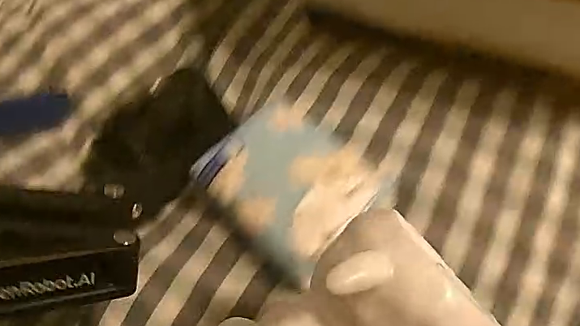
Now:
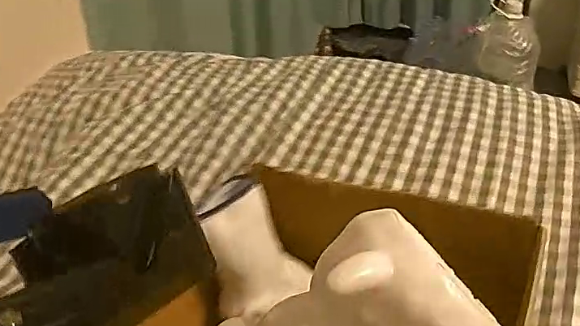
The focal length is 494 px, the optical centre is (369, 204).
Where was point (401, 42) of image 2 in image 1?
out of view
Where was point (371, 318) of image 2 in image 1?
moved
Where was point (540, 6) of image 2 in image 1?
out of view
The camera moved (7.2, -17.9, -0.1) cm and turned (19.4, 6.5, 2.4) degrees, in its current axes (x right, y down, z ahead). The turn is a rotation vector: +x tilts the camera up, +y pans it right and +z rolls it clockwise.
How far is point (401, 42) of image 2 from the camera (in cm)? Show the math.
Match in image 1: out of view, so can't triangulate
Estimated depth: about 208.7 cm
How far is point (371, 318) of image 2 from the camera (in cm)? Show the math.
Match in image 1: it moved, so can't triangulate
Estimated depth: about 11.0 cm
